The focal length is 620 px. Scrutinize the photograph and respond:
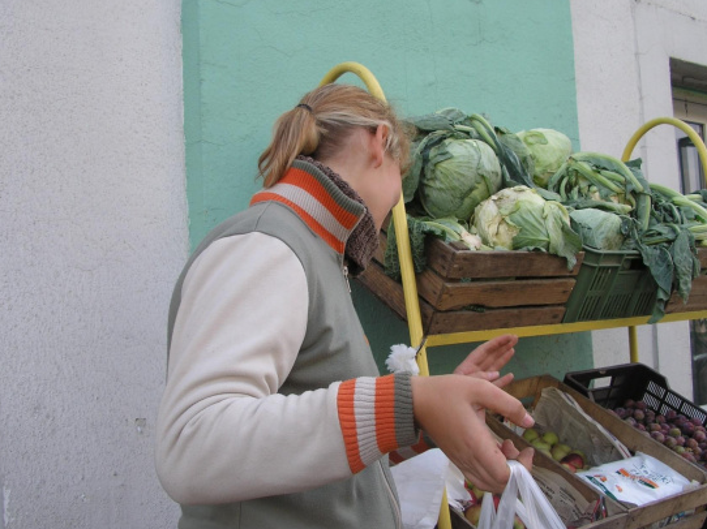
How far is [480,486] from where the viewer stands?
96cm

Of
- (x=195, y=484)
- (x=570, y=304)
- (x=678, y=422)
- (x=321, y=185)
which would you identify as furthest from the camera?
(x=678, y=422)

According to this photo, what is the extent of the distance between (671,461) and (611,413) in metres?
0.31

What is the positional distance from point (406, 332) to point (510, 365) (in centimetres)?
69

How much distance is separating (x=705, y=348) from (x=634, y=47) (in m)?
2.22

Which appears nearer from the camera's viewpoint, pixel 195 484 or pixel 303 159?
pixel 195 484

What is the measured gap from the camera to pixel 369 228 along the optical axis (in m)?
1.38

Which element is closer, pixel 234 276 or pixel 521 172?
pixel 234 276

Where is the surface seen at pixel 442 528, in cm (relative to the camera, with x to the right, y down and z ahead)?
(26, 77, 178)

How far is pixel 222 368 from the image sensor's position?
877 millimetres

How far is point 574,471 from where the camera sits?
2.36 m

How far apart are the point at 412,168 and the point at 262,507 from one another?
58.9 inches

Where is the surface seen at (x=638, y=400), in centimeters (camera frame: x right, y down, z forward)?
(143, 68, 307)

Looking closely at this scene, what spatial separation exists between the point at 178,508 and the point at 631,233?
201cm

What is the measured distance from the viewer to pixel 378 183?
1386 millimetres

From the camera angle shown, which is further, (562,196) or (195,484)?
(562,196)

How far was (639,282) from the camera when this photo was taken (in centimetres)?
244

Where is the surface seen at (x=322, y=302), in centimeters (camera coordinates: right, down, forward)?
(-6, 7, 111)

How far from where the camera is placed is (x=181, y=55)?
248cm

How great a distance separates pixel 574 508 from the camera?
2.06 metres

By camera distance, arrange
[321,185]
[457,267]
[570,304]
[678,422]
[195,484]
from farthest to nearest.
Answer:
[678,422], [570,304], [457,267], [321,185], [195,484]

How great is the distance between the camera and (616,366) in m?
3.01

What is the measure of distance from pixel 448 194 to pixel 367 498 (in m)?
1.30
